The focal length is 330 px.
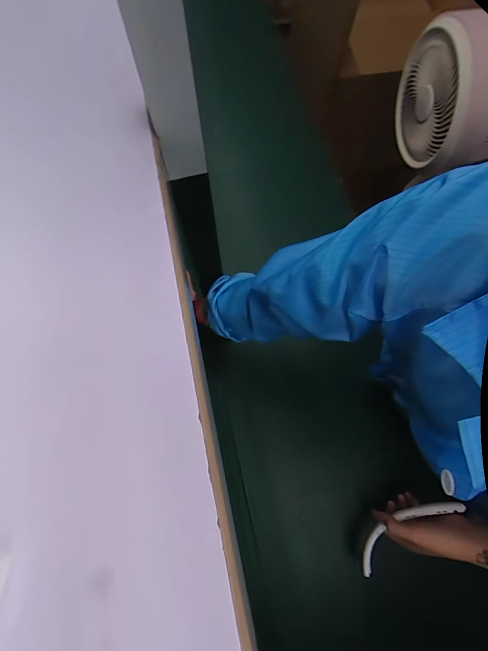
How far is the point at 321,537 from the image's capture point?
624 millimetres

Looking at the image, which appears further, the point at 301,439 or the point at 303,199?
the point at 303,199

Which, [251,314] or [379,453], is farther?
[379,453]

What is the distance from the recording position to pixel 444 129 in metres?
0.77

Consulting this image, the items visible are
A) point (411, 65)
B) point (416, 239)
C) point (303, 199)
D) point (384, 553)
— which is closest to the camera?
point (416, 239)

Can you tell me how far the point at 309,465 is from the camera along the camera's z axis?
682 mm

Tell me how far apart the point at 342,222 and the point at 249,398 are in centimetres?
108.6

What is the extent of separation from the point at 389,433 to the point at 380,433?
18mm

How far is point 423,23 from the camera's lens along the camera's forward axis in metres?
1.10

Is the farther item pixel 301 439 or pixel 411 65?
pixel 411 65

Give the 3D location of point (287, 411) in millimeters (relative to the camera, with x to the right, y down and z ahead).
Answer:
(91, 180, 705)

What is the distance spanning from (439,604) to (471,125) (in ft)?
2.87

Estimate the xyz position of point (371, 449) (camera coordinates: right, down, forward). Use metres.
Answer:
(0.256, 0.249, 0.671)

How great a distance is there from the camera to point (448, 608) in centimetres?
56.0

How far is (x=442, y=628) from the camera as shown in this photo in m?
0.55

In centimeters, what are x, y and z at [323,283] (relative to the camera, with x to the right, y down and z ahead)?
(7.9, -4.2, 33.3)

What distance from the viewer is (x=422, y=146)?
0.80 metres

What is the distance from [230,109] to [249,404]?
3.217ft

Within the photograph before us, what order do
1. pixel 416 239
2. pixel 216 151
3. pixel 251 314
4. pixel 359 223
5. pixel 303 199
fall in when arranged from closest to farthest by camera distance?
pixel 416 239 < pixel 359 223 < pixel 251 314 < pixel 216 151 < pixel 303 199

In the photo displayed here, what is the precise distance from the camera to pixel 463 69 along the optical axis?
636 mm

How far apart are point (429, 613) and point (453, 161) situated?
0.86 meters

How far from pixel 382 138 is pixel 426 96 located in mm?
513

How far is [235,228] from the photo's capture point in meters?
1.53
